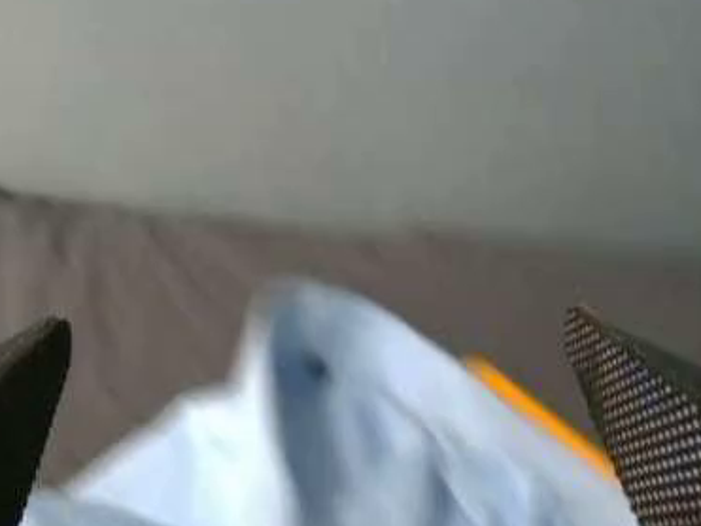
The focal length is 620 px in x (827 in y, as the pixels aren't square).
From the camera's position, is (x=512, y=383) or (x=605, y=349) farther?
(x=512, y=383)

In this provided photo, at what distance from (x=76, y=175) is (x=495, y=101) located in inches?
17.32

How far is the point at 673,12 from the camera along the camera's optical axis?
0.38m

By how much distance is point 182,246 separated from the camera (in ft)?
1.78

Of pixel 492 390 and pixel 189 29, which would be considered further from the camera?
pixel 189 29

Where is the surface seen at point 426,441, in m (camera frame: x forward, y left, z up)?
(0.342, -0.041, -0.074)

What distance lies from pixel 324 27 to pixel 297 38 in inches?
0.93

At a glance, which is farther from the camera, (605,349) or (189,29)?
(189,29)

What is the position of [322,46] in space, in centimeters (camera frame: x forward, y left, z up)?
(46.4, 2.2, 11.8)

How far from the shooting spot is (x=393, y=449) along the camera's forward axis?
34.7 cm

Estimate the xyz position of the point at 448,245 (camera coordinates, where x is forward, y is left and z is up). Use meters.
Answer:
(0.505, -0.076, 0.010)

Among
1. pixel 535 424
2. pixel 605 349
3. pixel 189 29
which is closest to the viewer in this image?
pixel 605 349

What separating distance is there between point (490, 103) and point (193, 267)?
0.25 meters

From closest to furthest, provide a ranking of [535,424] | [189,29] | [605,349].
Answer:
[605,349] → [535,424] → [189,29]

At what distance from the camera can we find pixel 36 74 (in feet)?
1.92

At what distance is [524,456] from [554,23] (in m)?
0.20

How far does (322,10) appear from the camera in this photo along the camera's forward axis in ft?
1.47

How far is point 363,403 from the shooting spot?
37.8 cm

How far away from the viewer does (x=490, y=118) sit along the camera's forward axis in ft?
1.47

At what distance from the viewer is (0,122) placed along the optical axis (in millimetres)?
642

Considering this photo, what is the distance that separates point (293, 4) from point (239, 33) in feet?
0.17

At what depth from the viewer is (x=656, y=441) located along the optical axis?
3.96 inches

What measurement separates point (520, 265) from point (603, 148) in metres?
0.08
